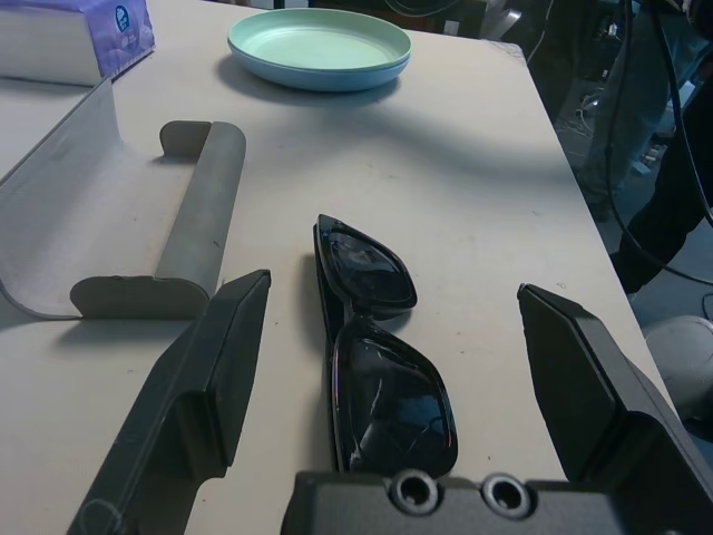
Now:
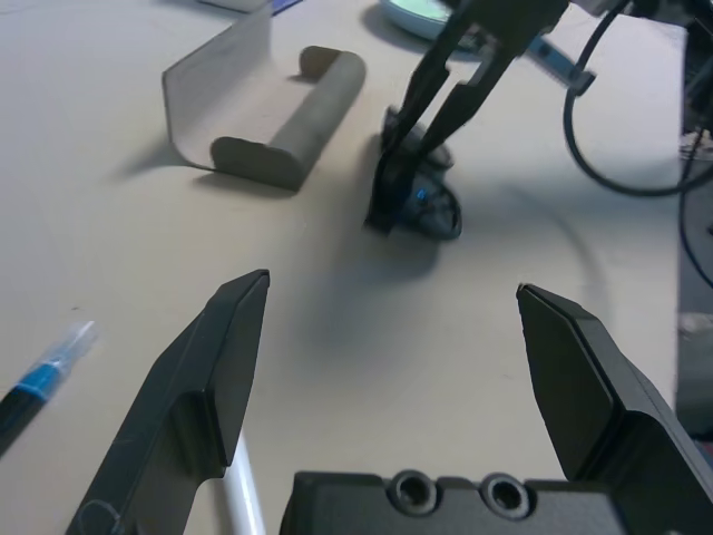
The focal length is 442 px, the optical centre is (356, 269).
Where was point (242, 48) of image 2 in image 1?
[83, 142]
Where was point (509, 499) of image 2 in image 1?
on the gripper
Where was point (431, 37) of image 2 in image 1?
[303, 87]
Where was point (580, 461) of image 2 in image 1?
on the gripper
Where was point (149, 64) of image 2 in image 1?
out of view
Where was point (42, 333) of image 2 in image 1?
out of view
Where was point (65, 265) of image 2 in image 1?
out of view
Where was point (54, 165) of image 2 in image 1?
out of view
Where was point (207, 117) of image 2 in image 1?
[54, 242]
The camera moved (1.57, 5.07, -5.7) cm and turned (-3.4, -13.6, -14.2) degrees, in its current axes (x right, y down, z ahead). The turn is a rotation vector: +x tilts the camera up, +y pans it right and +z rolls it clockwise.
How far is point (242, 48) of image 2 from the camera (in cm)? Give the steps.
Match in image 1: (83, 142)
Lens distortion: small
With the camera's turn undone = (83, 142) rotated by (3.4, 13.6, 14.2) degrees = (244, 81)
Shift in y = 81 - 48 = 33 px
Pixels from centre = 81 - 269 = -188 px
Depth = (focal length * move down - pixels from centre * move ahead) / shift = (442 * 5.07 - (-188) * (-5.7)) / 33 = (2240.94 - 1071.6) / 33 = 1169.34 / 33 = 35.4 cm
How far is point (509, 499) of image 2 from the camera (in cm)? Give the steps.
Match in image 1: it moves with the camera, so can't triangulate
Depth by eye ≈ 6.2 cm
